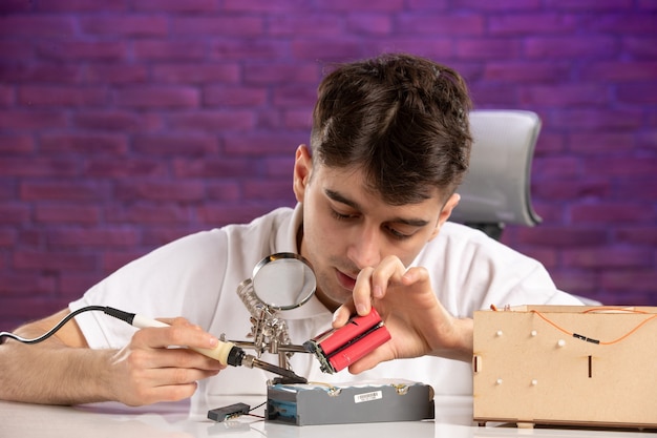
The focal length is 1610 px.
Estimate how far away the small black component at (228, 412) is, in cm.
158.7
